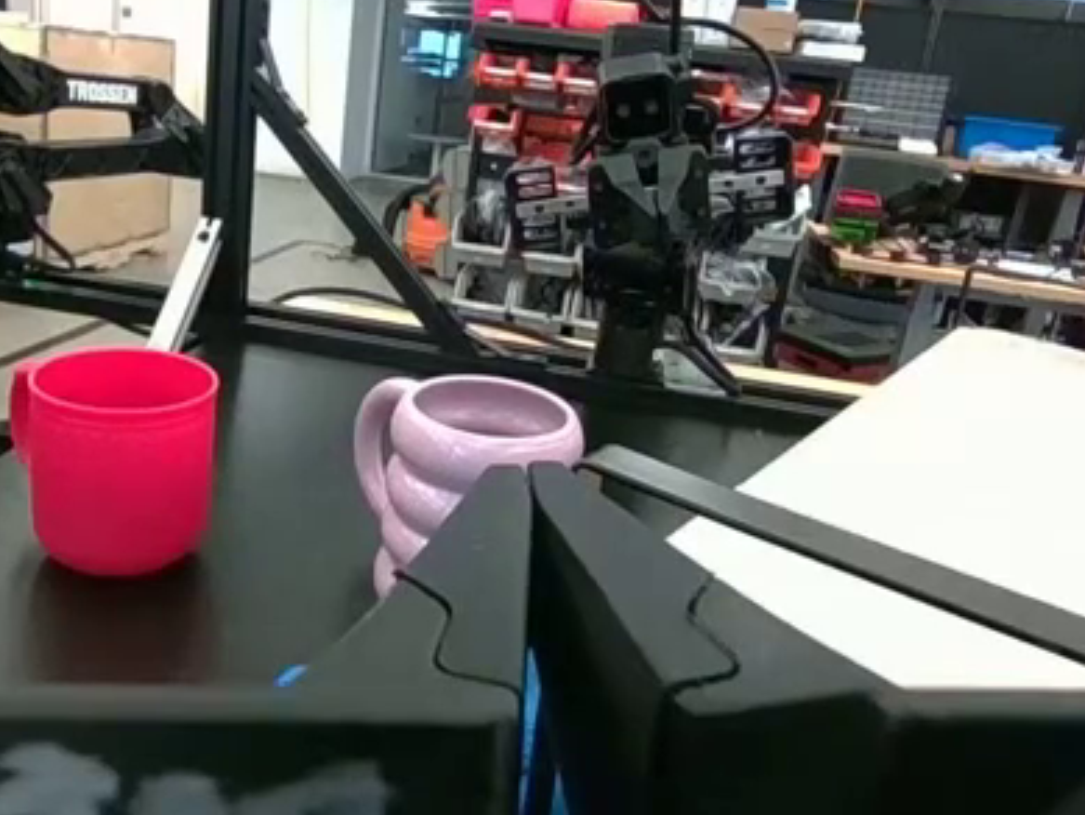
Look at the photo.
From this photo, how wide is the red mug (cm)?
8.4 centimetres

